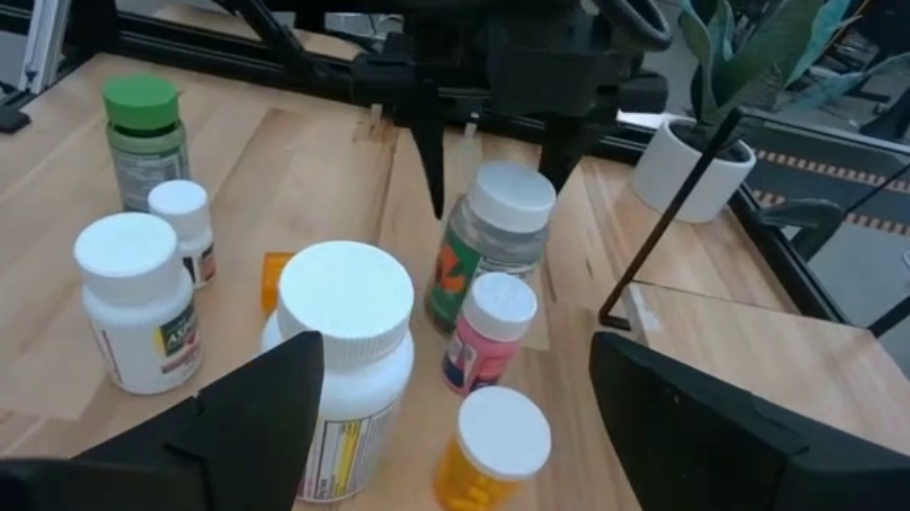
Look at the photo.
the way the small white-capped bottle seen at 176,199 has to move sideways to be horizontally centred in the shot: right.
To avoid the white bottle seen at 138,284, the gripper should sidestep right.
Seen from the camera, the offset of the cap seen at 504,431 from the small white-capped bottle seen at 176,199 is 18 centimetres right, 12 centimetres down and 7 centimetres back.
In this shot, the vertical image direction of the white bottle seen at 138,284 with respect to the small white-capped bottle seen at 176,199 is down.
